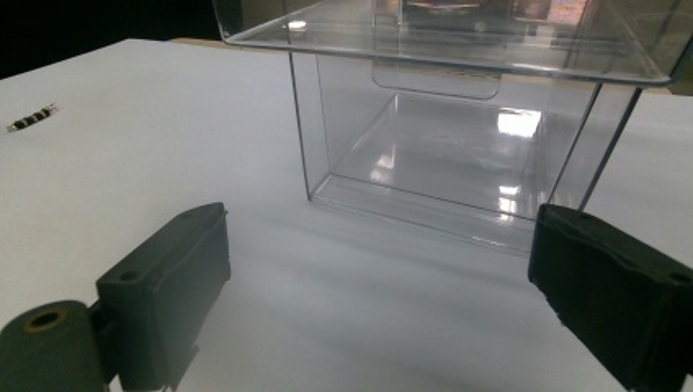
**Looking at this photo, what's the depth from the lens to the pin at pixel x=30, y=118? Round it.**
36 centimetres.

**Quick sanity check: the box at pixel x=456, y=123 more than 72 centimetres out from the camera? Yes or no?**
No.

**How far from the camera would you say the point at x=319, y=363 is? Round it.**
15 centimetres.

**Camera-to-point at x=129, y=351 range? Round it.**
6 centimetres.

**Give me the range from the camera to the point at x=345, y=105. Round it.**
24 centimetres.

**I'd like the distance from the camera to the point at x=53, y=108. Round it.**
38 centimetres.

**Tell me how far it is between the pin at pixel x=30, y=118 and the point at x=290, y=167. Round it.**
30 centimetres.

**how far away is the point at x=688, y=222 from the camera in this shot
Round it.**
21 centimetres.

